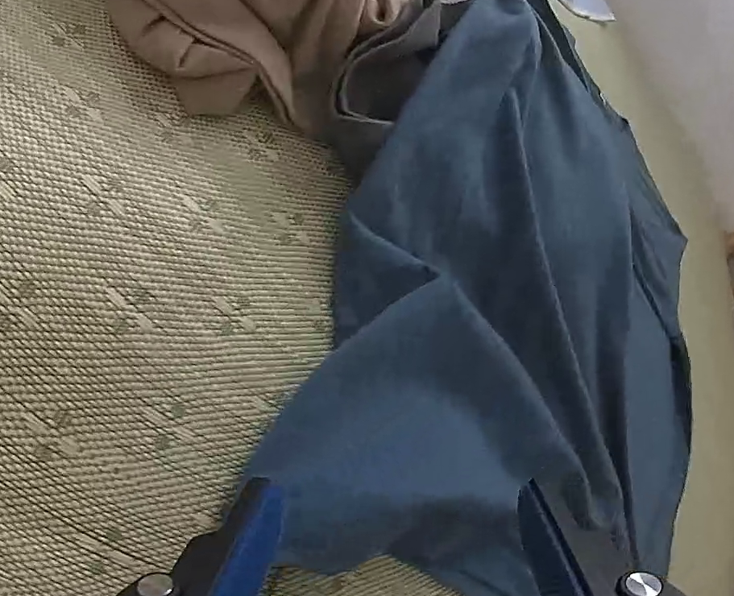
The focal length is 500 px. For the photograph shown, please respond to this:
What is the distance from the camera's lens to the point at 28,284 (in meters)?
0.125

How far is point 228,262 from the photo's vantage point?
176 mm

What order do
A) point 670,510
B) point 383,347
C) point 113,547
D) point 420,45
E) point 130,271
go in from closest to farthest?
point 113,547 → point 130,271 → point 383,347 → point 420,45 → point 670,510

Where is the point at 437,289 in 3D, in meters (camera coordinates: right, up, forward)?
(0.029, 0.004, 0.206)

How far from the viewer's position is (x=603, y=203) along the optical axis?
0.314 metres

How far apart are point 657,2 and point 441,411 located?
1.383 metres

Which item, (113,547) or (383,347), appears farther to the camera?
(383,347)

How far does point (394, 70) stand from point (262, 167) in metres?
0.083

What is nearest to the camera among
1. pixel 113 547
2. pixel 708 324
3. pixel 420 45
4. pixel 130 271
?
pixel 113 547

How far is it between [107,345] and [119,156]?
0.218ft

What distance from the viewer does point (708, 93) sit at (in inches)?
44.09

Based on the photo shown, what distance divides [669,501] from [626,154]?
1.463 ft

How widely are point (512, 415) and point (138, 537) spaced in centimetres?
17.3

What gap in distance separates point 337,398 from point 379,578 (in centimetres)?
7.9

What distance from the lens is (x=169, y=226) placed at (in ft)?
0.537

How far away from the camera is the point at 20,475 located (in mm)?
110

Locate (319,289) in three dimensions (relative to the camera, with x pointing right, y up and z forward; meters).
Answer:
(-0.019, 0.004, 0.201)

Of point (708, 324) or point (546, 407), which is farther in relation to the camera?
point (708, 324)

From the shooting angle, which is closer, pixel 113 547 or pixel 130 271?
pixel 113 547

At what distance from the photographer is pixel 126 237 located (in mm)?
151

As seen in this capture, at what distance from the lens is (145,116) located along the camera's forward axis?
16.6cm

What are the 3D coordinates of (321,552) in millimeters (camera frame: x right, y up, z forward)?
(-16, -85, 153)

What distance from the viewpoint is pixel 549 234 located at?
279mm
